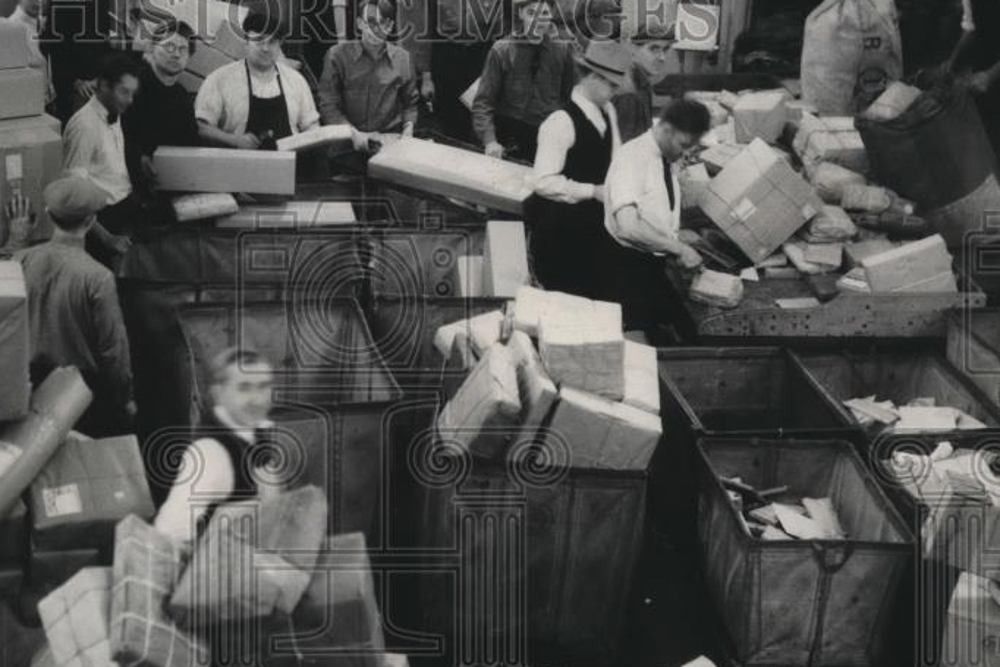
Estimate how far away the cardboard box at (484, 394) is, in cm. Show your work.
Edges: (513, 355), (445, 450)
Real span ≈ 38.6 cm
Span in the image = √((513 - 445)² + (450 - 355)²) = 117 px
Focal length ≈ 1830 px
Depth = focal length · real span / span in the image = 1830 · 38.6 / 117 = 603.7 cm
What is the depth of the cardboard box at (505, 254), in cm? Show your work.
Edges: (500, 219), (509, 298)
Real span ≈ 32.4 cm
Span in the image = √((509 - 500)² + (298 - 219)²) = 80 px
Depth = focal length · real span / span in the image = 1830 · 32.4 / 80 = 741.1 cm
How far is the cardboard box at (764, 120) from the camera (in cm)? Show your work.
Edges: (732, 117), (789, 117)
Real span ≈ 29.3 cm
Span in the image = 789 - 732 = 57 px
Depth = focal length · real span / span in the image = 1830 · 29.3 / 57 = 940.7 cm
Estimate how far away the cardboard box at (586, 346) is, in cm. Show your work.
Edges: (581, 298), (581, 391)
Real span ≈ 31.8 cm
Span in the image = 391 - 298 = 93 px
Depth = focal length · real span / span in the image = 1830 · 31.8 / 93 = 625.7 cm
